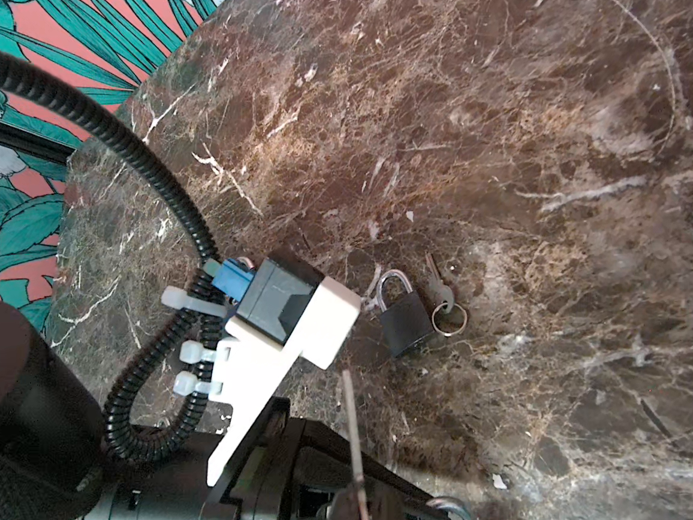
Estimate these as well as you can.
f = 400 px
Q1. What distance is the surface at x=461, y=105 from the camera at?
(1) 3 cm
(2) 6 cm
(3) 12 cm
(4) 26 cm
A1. 4

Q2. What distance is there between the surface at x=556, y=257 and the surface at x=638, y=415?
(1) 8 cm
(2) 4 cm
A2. 1

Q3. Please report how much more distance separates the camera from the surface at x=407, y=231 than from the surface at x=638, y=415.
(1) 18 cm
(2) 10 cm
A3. 2

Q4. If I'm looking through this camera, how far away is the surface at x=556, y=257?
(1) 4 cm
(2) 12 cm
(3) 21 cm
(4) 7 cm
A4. 3

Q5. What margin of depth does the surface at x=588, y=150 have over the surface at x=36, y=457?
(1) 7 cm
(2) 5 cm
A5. 1

